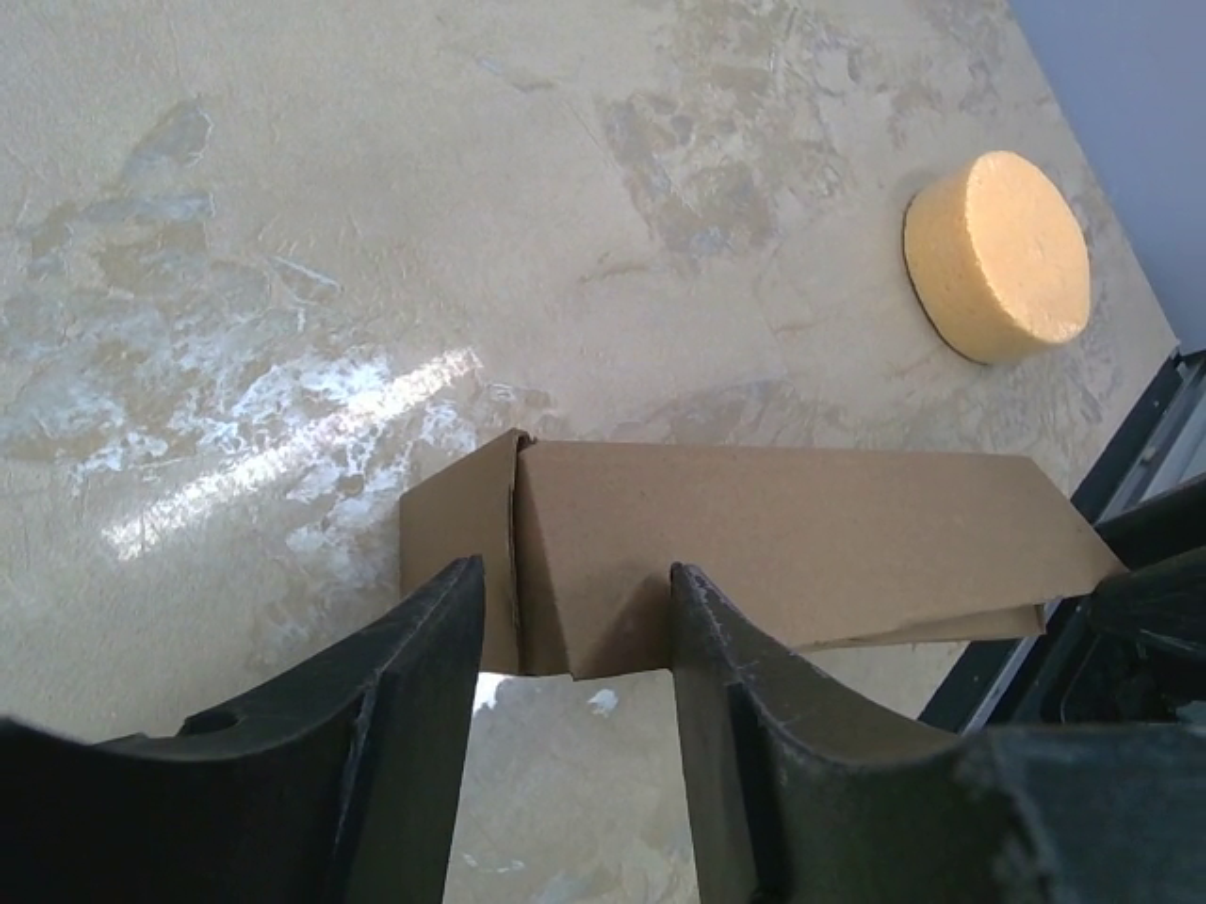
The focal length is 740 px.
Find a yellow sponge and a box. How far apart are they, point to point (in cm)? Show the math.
Yellow sponge: pixel (999, 255), depth ≈ 35.8 cm
Box: pixel (792, 537), depth ≈ 17.3 cm
Offset in the image plane ≈ 18.9 cm
Depth offset = 35.8 − 17.3 = 18.5 cm
Distance = √(offset in the image plane² + depth offset²) = √(18.9² + 18.5²) = 26.4 cm
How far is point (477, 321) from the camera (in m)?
0.255
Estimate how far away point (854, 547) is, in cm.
18.0
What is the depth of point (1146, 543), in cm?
22.8
